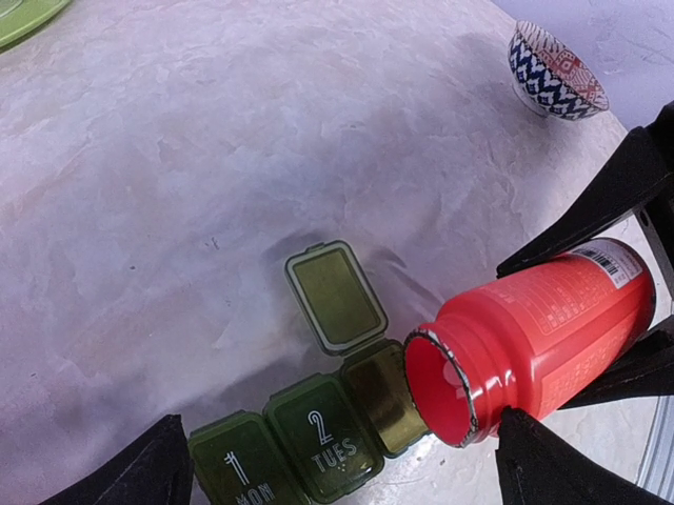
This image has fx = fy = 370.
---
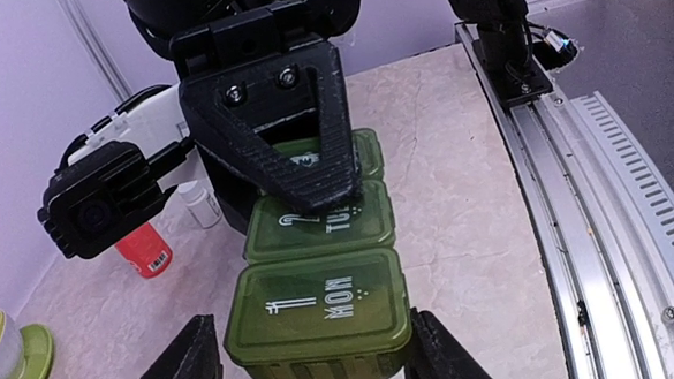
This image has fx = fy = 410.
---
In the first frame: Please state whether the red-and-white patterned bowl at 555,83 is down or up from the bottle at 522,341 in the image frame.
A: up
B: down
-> A
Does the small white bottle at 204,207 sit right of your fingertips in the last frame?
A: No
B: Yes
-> A
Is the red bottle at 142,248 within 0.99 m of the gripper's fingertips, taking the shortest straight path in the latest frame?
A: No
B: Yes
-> B
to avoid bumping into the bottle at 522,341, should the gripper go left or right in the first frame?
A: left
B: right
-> A
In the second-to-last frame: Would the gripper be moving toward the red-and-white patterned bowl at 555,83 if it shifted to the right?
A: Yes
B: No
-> A
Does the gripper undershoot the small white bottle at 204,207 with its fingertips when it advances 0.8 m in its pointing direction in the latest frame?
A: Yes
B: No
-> B
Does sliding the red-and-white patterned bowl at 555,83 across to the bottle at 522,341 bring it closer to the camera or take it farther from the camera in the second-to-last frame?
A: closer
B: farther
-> A
